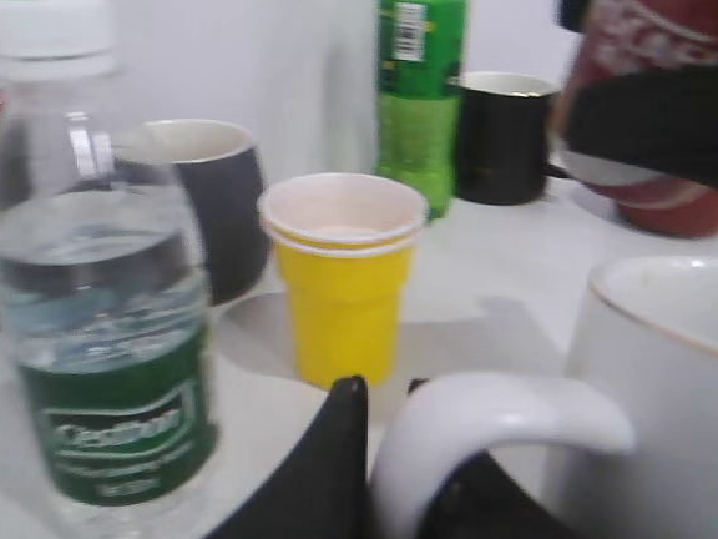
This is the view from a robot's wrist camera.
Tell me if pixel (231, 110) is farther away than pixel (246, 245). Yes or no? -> yes
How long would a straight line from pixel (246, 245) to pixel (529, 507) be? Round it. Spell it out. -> twenty-eight centimetres
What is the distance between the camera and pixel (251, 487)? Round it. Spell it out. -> twenty-three centimetres
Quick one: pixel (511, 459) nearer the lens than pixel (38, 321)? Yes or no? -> no
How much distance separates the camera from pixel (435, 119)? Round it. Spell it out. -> forty centimetres
